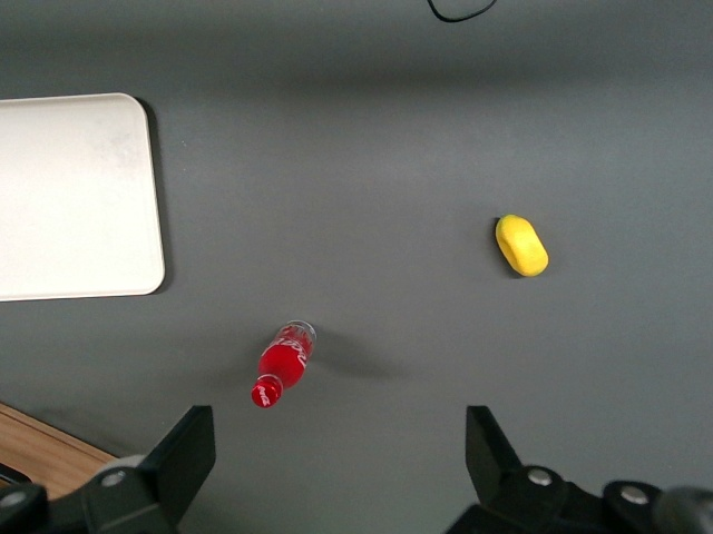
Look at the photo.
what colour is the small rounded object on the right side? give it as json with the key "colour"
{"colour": "yellow"}
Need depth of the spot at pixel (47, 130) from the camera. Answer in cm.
57.4
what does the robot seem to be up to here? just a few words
probably picking up small objects
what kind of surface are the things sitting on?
they're on a plain, smooth grey surface.
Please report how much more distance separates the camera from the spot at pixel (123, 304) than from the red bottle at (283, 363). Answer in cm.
13.5
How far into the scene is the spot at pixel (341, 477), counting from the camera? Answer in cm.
63.8
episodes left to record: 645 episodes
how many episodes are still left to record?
there are 645 episodes left to record.
